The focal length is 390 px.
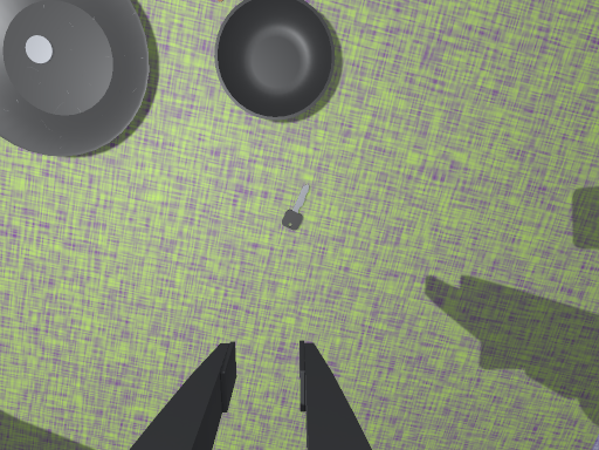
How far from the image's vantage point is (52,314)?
1.446 ft

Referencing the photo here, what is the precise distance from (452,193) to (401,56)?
152 millimetres

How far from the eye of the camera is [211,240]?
42.7 cm

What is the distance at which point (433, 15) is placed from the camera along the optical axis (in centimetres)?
38.7

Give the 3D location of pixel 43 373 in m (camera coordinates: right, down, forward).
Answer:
(-0.298, 0.173, 0.455)

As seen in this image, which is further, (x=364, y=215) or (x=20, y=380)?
(x=20, y=380)

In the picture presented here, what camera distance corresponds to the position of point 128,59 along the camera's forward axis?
1.242ft

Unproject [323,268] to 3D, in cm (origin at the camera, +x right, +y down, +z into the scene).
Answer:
(2.7, 4.9, 43.6)

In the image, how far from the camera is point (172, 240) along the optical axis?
0.43 m

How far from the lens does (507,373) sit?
466 mm

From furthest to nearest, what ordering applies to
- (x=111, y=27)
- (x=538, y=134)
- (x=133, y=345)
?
(x=133, y=345) > (x=538, y=134) > (x=111, y=27)

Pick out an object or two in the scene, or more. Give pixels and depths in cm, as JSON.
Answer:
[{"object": "coin", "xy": [39, 49], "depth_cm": 38.1}, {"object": "bowl", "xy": [274, 58], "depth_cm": 38.8}, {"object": "key", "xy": [294, 212], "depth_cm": 41.9}, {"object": "plate", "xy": [76, 75], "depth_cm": 38.8}]

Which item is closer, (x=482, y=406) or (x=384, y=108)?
(x=384, y=108)

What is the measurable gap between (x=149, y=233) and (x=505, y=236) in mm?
393

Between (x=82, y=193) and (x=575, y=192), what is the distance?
530 mm

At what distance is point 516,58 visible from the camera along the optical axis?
0.40 metres

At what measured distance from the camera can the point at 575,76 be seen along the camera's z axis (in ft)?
1.31

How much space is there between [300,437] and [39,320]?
13.16 inches
